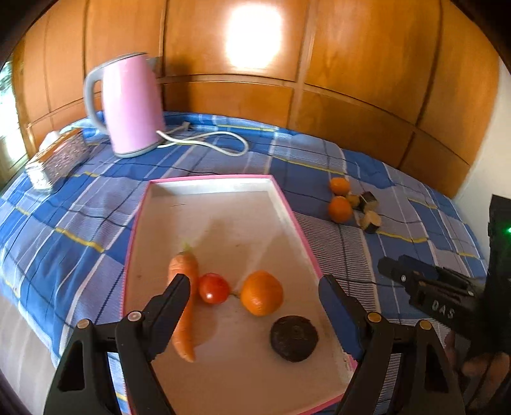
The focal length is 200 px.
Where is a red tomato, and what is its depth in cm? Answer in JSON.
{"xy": [213, 289], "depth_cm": 16.6}
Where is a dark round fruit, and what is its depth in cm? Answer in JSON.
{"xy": [293, 337], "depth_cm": 14.1}
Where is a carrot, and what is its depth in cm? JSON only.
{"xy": [183, 262], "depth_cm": 17.0}
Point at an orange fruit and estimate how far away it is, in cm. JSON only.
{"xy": [261, 296], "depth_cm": 15.5}
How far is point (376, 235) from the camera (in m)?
0.282
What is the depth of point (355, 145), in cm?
48.7
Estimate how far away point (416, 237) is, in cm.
28.6
